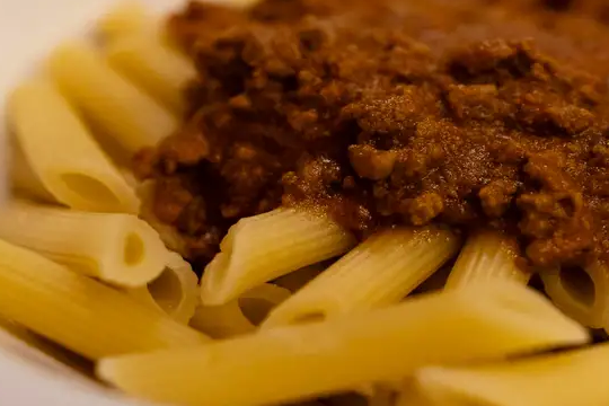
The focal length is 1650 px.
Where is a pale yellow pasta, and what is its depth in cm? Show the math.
Location: (349, 350)
Endpoints: (106, 380), (582, 328)
Size in the image = √((582 − 106)² + (380 − 328)²) = 479 px
True size ≈ 5.6 cm
Distance = focal length × true size ÷ size in the image = 1650 × 5.6 ÷ 479 = 19.3 cm
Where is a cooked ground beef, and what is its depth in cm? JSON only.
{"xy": [453, 98], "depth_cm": 22.3}
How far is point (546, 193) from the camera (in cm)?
21.2
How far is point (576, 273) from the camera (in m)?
0.218
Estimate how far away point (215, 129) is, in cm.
23.3
